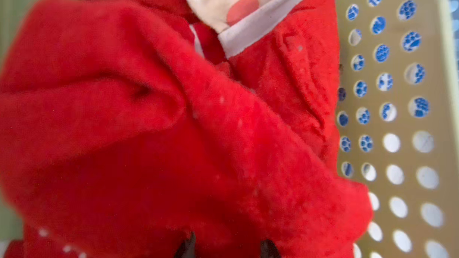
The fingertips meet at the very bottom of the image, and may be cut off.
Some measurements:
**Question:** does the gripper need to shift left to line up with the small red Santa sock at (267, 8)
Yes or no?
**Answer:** No.

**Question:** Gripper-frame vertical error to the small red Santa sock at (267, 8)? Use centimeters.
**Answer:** up: 7.3

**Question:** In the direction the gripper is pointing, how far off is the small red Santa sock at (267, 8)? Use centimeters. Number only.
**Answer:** 8.4

